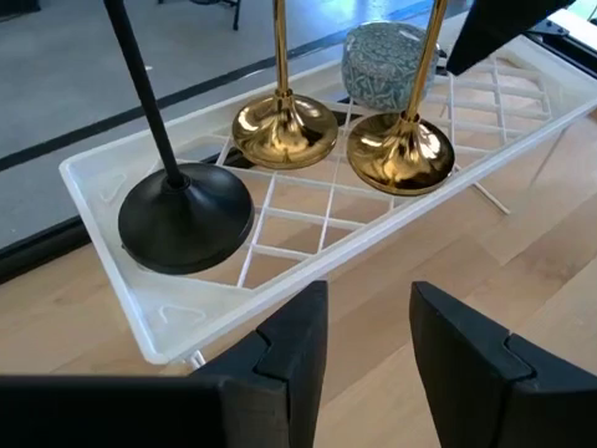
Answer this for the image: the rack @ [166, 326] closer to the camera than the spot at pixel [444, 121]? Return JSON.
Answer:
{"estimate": true}
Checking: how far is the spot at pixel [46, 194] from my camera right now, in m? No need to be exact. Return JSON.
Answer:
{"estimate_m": 1.49}
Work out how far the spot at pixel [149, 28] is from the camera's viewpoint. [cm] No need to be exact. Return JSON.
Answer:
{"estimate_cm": 214}
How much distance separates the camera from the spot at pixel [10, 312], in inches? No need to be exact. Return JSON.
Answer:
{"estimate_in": 14}
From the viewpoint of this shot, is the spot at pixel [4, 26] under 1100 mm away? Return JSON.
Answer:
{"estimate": false}
